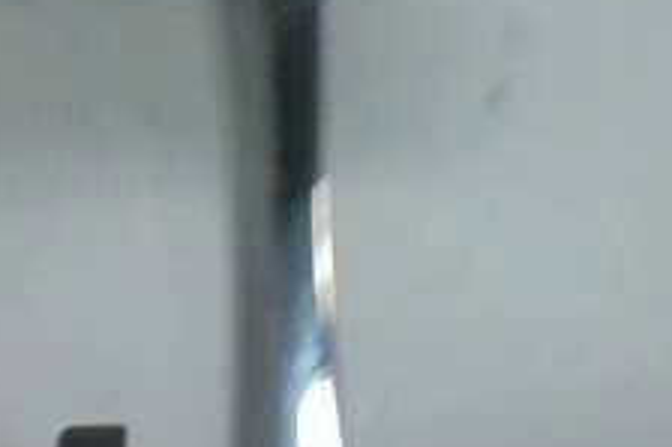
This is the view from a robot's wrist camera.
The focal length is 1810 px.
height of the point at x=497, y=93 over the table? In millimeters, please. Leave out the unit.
0
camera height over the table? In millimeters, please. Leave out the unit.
289
